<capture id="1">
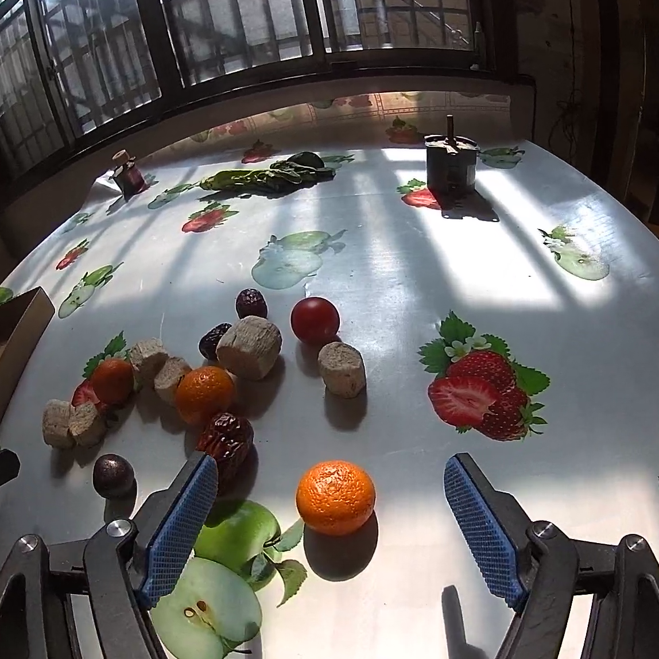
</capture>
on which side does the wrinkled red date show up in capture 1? left
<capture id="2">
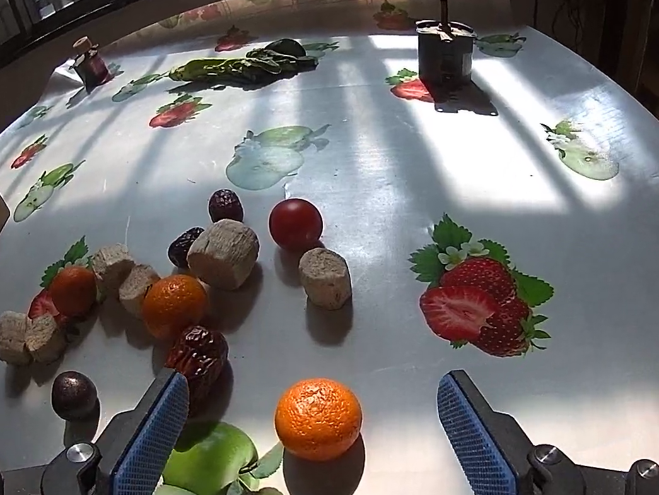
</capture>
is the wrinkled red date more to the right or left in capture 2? left
